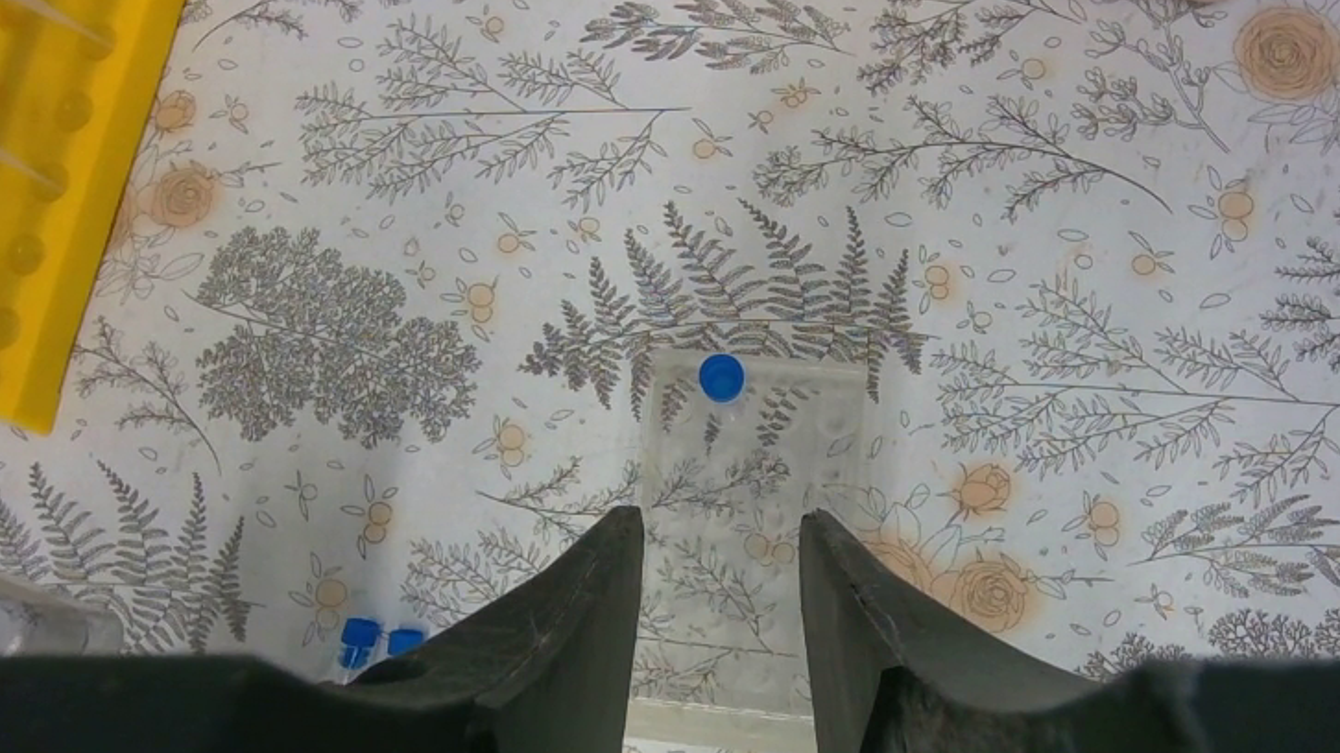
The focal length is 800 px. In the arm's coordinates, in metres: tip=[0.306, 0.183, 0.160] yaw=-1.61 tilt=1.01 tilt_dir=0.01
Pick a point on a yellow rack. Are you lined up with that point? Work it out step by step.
Yellow rack: at (56, 85)
Spot straight below the gripper: (761, 535)
Error right in the picture ~ -0.292 m
Error up in the picture ~ 0.189 m
Picture right, in the arm's axes = (cos(yaw), sin(yaw)) = (cos(-1.61), sin(-1.61)) = (-0.039, -0.999)
Picture up, in the arm's axes = (-sin(yaw), cos(yaw)) = (0.999, -0.039)
Move = error right * picture right + error up * picture up = -0.292 * (-0.039, -0.999) + 0.189 * (0.999, -0.039) = (0.200, 0.284) m
Target = tip + move = (0.306, 0.183) + (0.200, 0.284) = (0.506, 0.467) m
Length of the move = sqrt(0.200**2 + 0.284**2) = 0.347 m
Lined up (within 0.02 m)? 0.347 >= 0.02, so no
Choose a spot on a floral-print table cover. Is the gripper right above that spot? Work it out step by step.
Floral-print table cover: at (1082, 202)
Spot straight below the gripper: (761, 535)
Error right in the picture ~ 0.126 m
Error up in the picture ~ 0.127 m
Picture right, in the arm's axes = (cos(yaw), sin(yaw)) = (cos(-1.61), sin(-1.61)) = (-0.039, -0.999)
Picture up, in the arm's axes = (-sin(yaw), cos(yaw)) = (0.999, -0.039)
Move = error right * picture right + error up * picture up = 0.126 * (-0.039, -0.999) + 0.127 * (0.999, -0.039) = (0.122, -0.131) m
Target = tip + move = (0.306, 0.183) + (0.122, -0.131) = (0.428, 0.052) m
Length of the move = sqrt(0.122**2 + (-0.131)**2) = 0.179 m
Lined up (within 0.02 m)? 0.179 >= 0.02, so no
